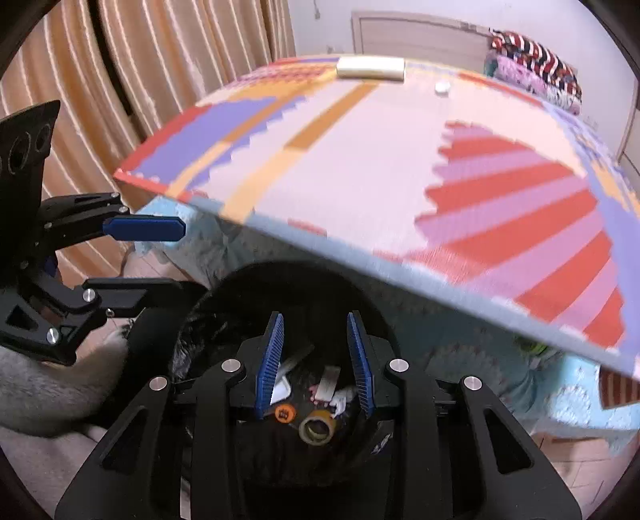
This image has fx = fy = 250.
Which one is farther, camera-wise: the point at (109, 245) or the point at (443, 363)? Reply in plain English.
Answer: For the point at (109, 245) versus the point at (443, 363), the deeper object is the point at (109, 245).
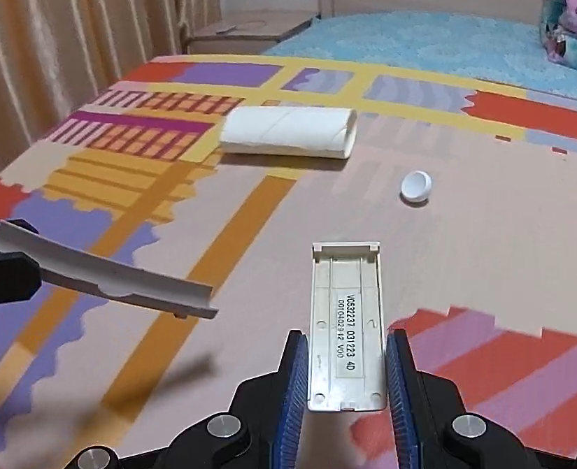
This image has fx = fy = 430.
Which one is farther, camera-wise: the point at (196, 171) or the point at (220, 220)? Reply in plain English.
Answer: For the point at (196, 171) versus the point at (220, 220), the deeper object is the point at (196, 171).
